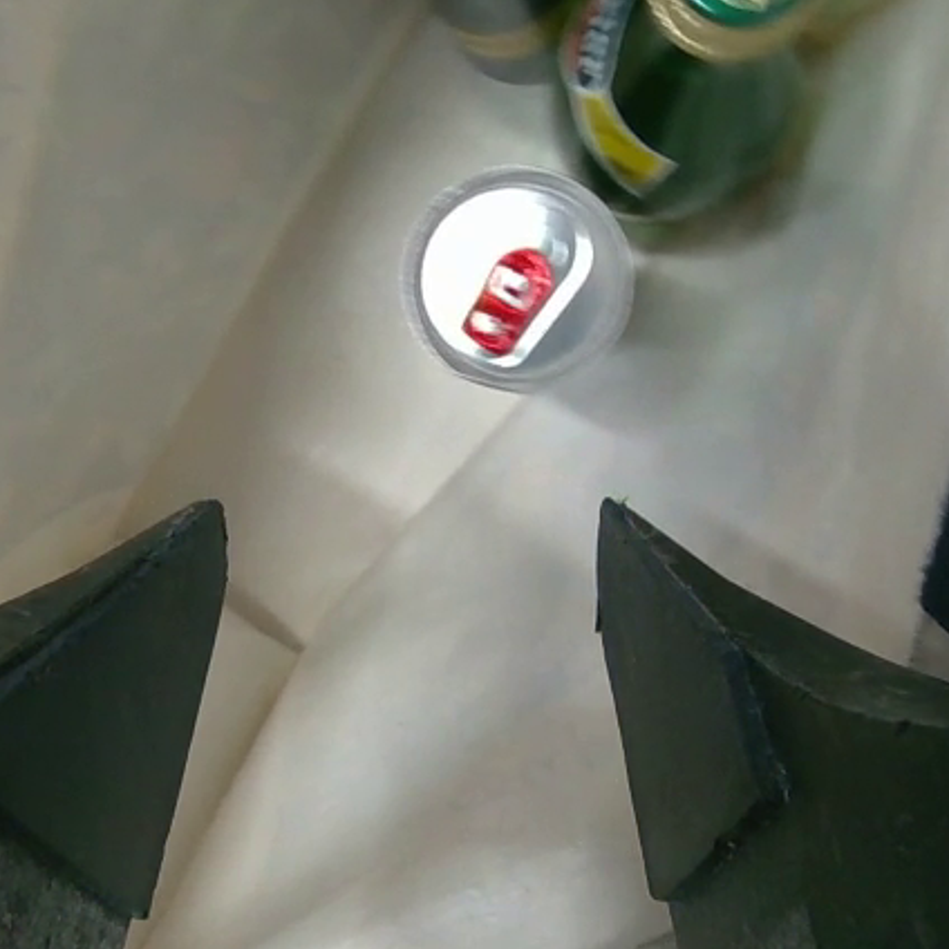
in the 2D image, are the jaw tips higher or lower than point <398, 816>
higher

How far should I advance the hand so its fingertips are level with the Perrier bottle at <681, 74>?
3.6 inches

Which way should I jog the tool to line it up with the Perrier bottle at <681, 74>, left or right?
right

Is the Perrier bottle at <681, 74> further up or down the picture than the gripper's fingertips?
up

